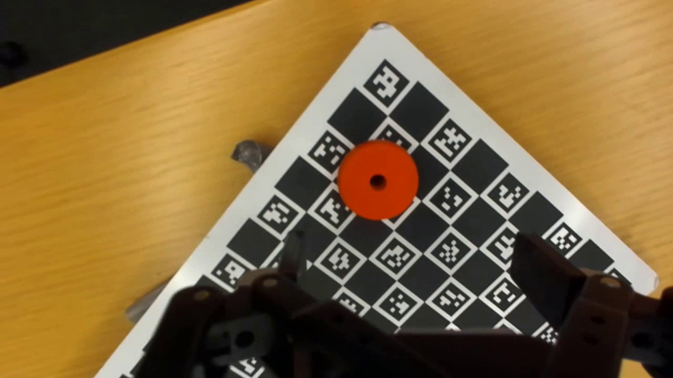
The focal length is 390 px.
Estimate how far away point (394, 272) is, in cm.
19.9
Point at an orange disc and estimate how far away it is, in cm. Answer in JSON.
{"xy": [377, 169], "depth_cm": 17.2}
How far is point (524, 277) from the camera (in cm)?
14.9
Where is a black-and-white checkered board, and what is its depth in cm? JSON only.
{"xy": [410, 268], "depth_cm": 19.9}
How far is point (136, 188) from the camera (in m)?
0.209
